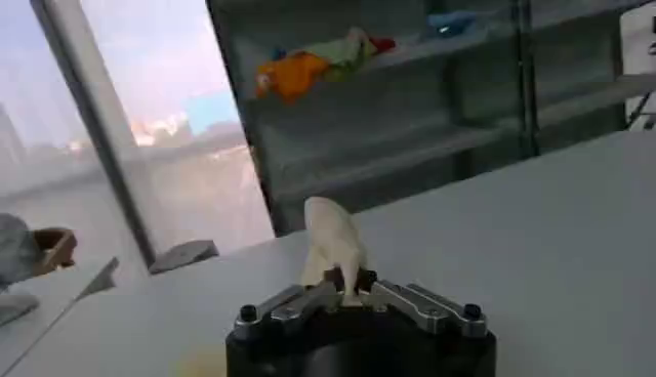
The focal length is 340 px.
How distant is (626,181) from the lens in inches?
20.45

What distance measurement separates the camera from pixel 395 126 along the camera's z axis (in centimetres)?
155.7

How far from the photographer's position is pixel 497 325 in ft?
1.031

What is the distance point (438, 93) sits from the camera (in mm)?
1562

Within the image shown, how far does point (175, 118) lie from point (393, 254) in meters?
1.400

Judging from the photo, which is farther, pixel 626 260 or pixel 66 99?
pixel 66 99

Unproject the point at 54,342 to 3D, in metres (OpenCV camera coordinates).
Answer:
(-0.387, 0.212, 0.474)

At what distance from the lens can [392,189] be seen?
1.600 metres

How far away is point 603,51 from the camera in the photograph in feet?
5.549

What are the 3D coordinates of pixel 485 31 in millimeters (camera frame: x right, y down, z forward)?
(562, -581, 1207)

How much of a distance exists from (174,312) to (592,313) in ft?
1.606

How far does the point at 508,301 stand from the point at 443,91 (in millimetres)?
1393

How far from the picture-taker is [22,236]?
48.72 inches

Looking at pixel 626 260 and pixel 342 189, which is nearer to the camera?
pixel 626 260

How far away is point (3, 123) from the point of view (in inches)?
57.19

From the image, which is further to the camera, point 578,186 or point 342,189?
point 342,189

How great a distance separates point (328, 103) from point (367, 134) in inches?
8.87

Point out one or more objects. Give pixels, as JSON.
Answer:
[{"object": "shirt", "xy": [333, 241]}]
